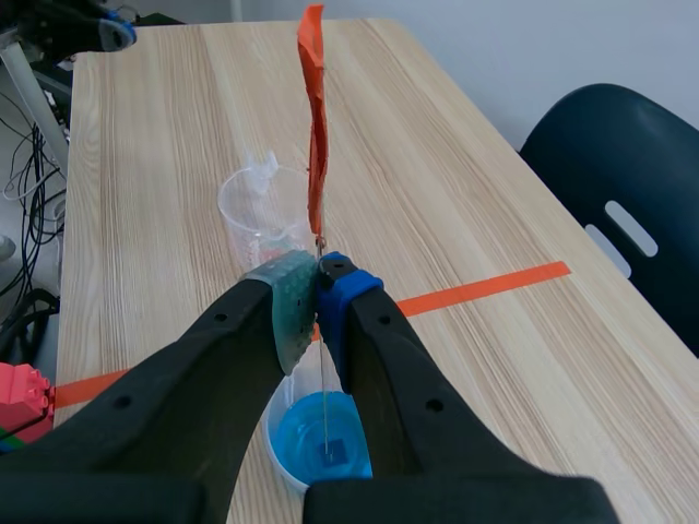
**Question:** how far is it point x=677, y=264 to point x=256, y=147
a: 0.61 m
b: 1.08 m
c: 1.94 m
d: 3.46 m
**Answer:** a: 0.61 m

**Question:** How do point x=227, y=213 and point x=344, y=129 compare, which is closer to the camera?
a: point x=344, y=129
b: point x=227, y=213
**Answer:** b: point x=227, y=213

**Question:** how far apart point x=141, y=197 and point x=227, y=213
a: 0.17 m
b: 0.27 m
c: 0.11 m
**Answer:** a: 0.17 m

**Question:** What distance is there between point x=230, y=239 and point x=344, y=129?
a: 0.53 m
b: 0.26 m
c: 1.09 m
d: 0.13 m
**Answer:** b: 0.26 m

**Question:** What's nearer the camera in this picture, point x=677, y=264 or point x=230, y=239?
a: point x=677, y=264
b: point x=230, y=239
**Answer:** b: point x=230, y=239

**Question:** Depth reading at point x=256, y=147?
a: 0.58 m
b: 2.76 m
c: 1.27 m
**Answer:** a: 0.58 m

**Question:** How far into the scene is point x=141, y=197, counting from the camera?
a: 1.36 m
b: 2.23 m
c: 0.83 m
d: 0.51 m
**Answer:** d: 0.51 m

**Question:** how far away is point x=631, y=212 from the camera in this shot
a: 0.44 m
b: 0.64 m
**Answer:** b: 0.64 m

